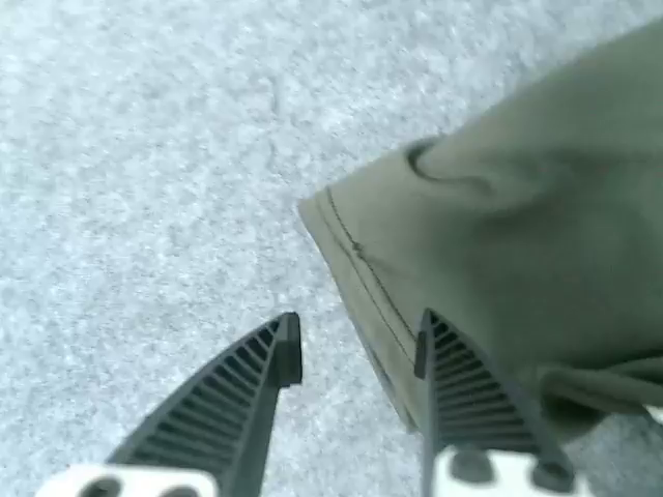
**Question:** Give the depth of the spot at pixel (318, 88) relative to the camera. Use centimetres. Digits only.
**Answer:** 26.0

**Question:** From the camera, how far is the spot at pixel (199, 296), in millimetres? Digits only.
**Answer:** 260

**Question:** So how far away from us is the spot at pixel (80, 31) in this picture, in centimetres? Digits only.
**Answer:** 33.2

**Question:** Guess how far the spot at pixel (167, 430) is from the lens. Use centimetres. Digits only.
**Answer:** 8.9

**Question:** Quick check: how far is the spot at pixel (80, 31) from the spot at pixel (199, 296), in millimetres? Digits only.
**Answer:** 221

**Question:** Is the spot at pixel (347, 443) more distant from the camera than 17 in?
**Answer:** no

